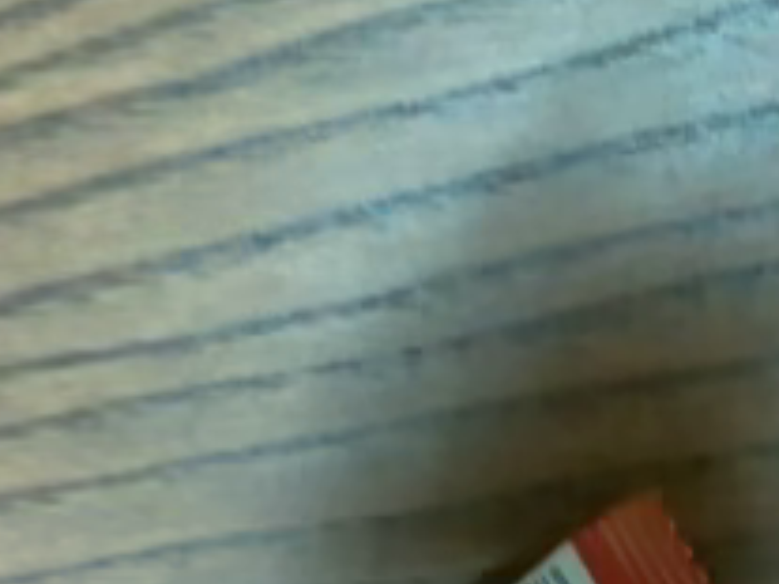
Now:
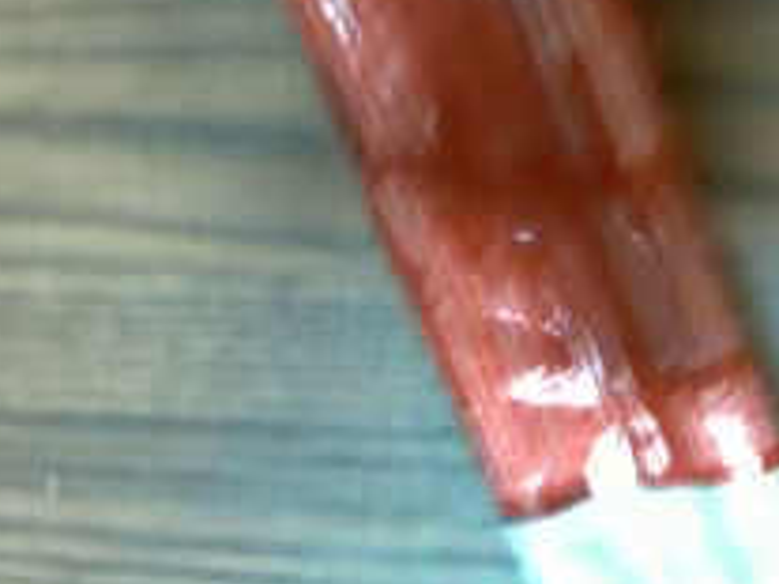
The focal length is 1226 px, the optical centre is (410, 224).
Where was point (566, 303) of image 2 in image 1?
out of view
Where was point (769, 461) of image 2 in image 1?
out of view
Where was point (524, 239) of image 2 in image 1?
out of view
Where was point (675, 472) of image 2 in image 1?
out of view
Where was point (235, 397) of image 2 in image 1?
out of view
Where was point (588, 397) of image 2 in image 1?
out of view
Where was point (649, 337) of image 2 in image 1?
out of view
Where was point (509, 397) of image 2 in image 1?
out of view
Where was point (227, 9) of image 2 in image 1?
out of view
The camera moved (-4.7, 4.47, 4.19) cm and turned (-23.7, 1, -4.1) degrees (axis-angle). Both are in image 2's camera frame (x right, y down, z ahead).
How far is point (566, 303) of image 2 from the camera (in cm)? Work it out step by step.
Same point in image 1: out of view, so can't triangulate
Depth by eye ≈ 11.6 cm
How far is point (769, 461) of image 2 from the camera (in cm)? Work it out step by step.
Same point in image 1: out of view, so can't triangulate
Depth by eye ≈ 12.2 cm
